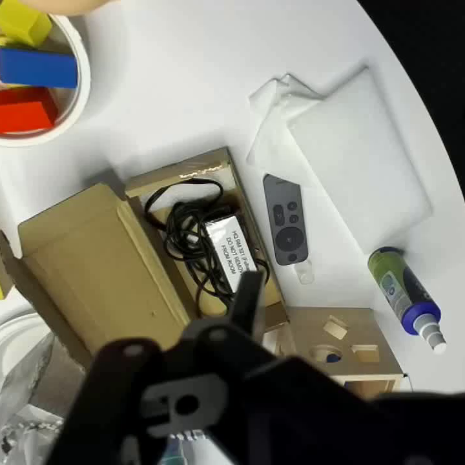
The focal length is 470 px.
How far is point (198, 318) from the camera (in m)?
0.66
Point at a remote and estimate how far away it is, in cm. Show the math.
Location: (283, 196)
Edges: (269, 221), (303, 215)
Apparent span = √((303 − 269)² + (221 − 215)²) = 35 px
Physical span ≈ 4.5 cm
Distance = focal length × physical span ÷ apparent span = 470 × 4.5 ÷ 35 = 60.4 cm
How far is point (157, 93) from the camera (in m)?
0.52
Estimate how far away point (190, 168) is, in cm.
54.3
